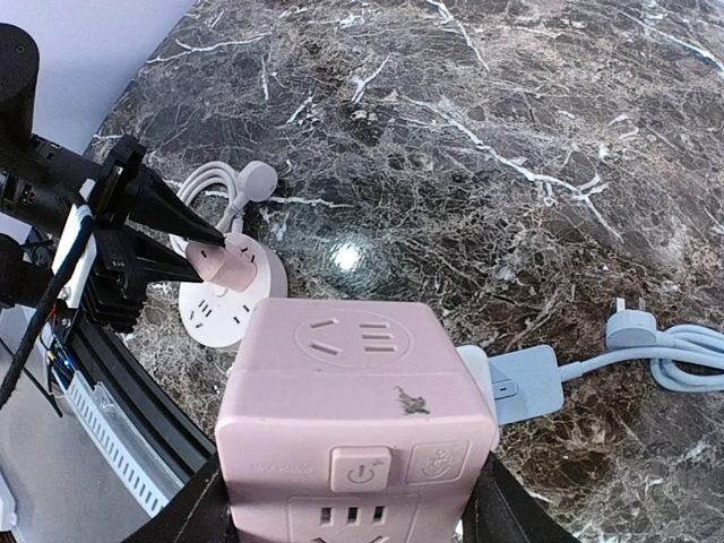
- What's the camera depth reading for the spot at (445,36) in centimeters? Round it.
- 35 centimetres
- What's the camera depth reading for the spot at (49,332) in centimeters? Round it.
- 44 centimetres
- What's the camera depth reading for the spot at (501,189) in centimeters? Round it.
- 29 centimetres
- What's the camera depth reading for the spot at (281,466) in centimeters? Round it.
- 7 centimetres
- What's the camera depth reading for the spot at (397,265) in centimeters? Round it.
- 30 centimetres
